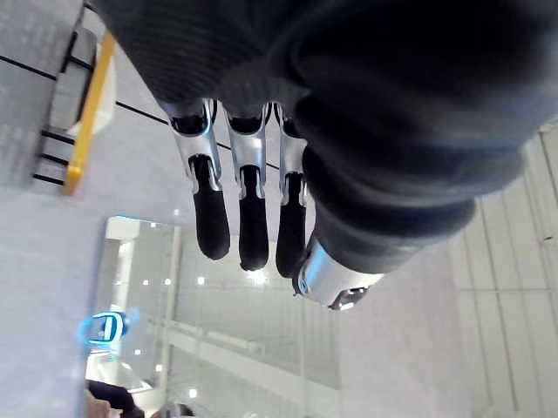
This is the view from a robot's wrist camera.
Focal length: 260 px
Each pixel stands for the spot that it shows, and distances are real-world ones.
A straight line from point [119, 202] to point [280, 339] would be 19.6 in long.
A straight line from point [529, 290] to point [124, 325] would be 101.8 in long.
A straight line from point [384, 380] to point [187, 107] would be 45.6 in long.
